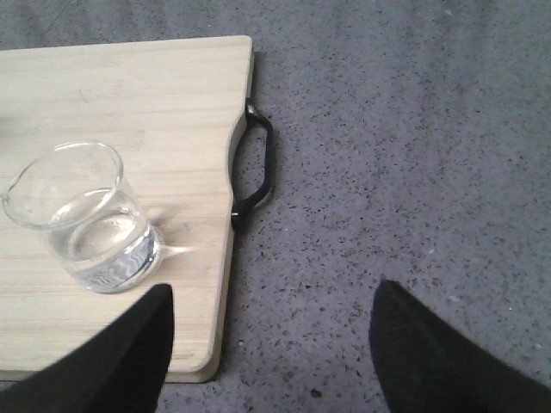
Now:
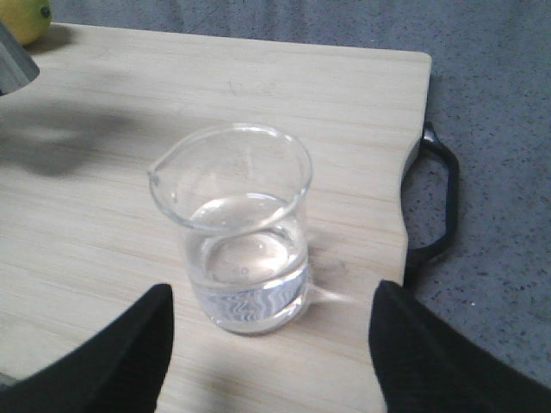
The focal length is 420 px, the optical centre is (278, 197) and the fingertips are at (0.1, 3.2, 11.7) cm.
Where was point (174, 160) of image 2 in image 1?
[18, 183]
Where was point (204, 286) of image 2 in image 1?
[74, 267]
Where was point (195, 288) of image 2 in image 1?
[68, 270]
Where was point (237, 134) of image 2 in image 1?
[62, 152]
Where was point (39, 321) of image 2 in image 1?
out of view
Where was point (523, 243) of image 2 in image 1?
[321, 178]
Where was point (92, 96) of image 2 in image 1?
out of view
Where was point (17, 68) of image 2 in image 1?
out of view
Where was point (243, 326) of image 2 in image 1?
[112, 287]
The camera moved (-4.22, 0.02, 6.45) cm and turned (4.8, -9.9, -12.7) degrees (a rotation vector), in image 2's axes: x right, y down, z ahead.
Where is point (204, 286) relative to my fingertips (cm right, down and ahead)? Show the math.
In image 1: (74, 267)
Lens distortion: small
With the camera's turn undone = (74, 267) rotated by (-4.8, 9.9, 12.7) degrees = (142, 261)
Parallax in x = 142 - 204 = -62 px
Pixels from centre = 142 - 278 = -136 px
Depth = (focal length * move right - pixels from centre * move ahead) / parallax = (420 * (-4.22) - (-136) * 6.45) / (-62) = (-1772.4 - (-877.2)) / (-62) = -895.2 / (-62) = 14.4 cm
Right of the camera = (x - centre x) * depth / focal length = (204 - 278) * 14.4 / 420 = -2.5 cm
Down from the camera = (y - centre y) * depth / focal length = (286 - 197) * 14.4 / 420 = 3.1 cm
From the fingertips = (right, down, depth) - fingertips = (-2.5, 3.1, 14.4) - (0.1, 3.2, 11.7) = (-2.6, -0.1, 2.7) cm
Between the fingers? no
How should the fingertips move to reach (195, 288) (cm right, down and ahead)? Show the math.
In image 1: (68, 270)
Lens distortion: small
With the camera's turn undone = (68, 270) rotated by (-4.8, 9.9, 12.7) degrees = (136, 262)
Parallax in x = 136 - 195 = -59 px
Pixels from centre = 136 - 278 = -142 px
Depth = (focal length * move right - pixels from centre * move ahead) / parallax = (420 * (-4.22) - (-142) * 6.45) / (-59) = (-1772.4 - (-915.9)) / (-59) = -856.5 / (-59) = 14.5 cm
Right of the camera = (x - centre x) * depth / focal length = (195 - 278) * 14.5 / 420 = -2.9 cm
Down from the camera = (y - centre y) * depth / focal length = (288 - 197) * 14.5 / 420 = 3.1 cm
From the fingertips = (right, down, depth) - fingertips = (-2.9, 3.1, 14.5) - (0.1, 3.2, 11.7) = (-3.0, -0.1, 2.8) cm
Between the fingers? no
